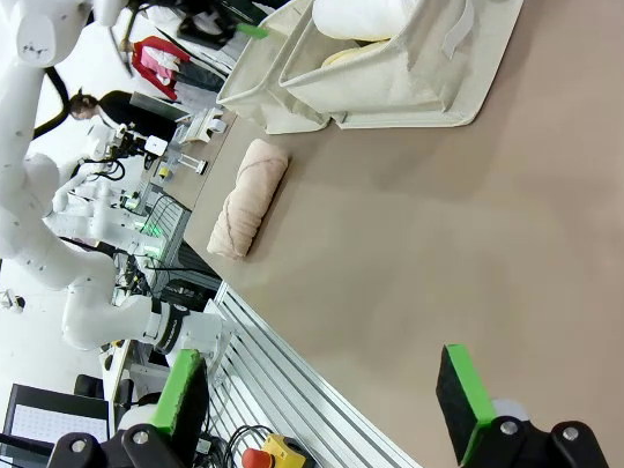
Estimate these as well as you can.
The cream towel @ (264, 165) is the target; the vertical direction the white towel @ (369, 9) needs to travel in the image is down.
Toward the red button, the cream towel @ (264, 165) must move in the image in this vertical direction: down.
the depth move for the cream towel @ (264, 165) to reach the white towel @ (369, 9), relative to the camera, is closer
Which way the red button moves to reach the white towel @ (369, 9), left or right in the image: right.
